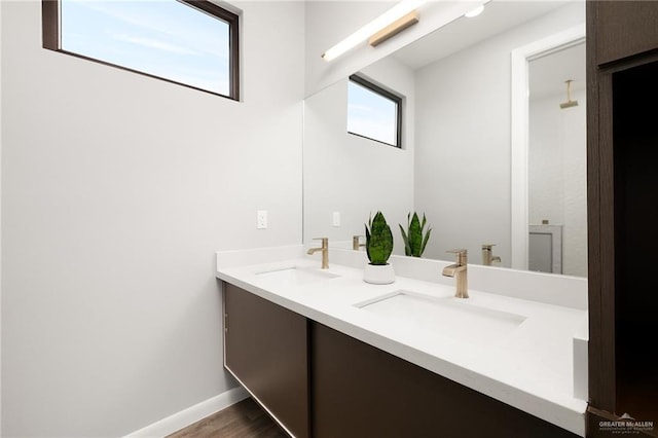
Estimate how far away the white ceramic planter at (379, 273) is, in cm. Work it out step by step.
Edges: (363, 274), (394, 274)
True span ≈ 12.9 cm
Span in the image = 394 − 363 = 31 px
Focal length ≈ 290 px
Distance from the camera = focal length × true span / span in the image = 290 × 12.9 / 31 = 120.7 cm
